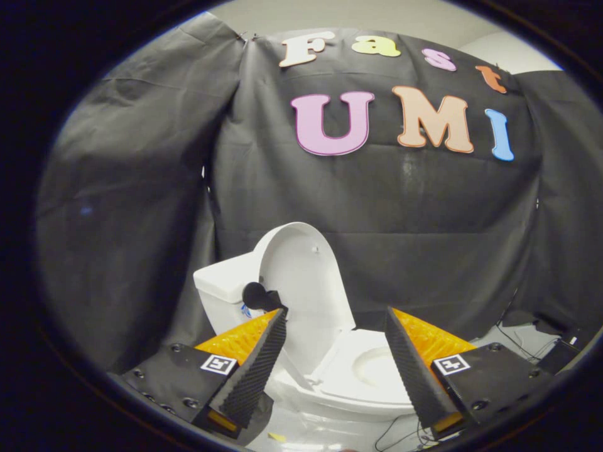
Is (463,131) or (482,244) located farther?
(482,244)

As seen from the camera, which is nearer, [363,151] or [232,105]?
[363,151]

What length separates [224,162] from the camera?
2.525 ft

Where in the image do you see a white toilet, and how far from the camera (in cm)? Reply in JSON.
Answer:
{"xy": [312, 383], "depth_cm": 31.2}

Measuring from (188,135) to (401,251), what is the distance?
0.921 m

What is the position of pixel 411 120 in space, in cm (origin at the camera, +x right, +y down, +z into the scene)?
(37.5, -45.3, 57.9)

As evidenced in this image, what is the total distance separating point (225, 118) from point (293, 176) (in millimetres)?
472

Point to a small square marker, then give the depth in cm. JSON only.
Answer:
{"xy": [218, 363], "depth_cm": 6.7}

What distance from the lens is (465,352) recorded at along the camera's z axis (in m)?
0.052

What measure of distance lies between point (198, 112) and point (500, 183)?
1.279 meters

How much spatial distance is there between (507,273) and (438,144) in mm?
793

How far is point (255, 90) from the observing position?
2.383 feet

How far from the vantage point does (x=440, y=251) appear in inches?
26.27

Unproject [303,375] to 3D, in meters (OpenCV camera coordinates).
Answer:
(-0.018, 0.356, 0.321)

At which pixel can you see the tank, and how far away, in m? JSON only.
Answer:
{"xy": [224, 285], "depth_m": 0.309}

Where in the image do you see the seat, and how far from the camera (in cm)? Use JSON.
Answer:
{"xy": [369, 376], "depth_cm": 36.7}

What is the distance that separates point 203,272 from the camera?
0.369 meters

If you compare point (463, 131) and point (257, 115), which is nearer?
point (463, 131)

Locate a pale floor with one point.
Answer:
[516, 332]

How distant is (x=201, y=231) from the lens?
2.300 ft

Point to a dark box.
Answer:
(558, 355)

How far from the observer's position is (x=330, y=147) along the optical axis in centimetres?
70.2

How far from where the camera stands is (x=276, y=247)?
15.61 inches
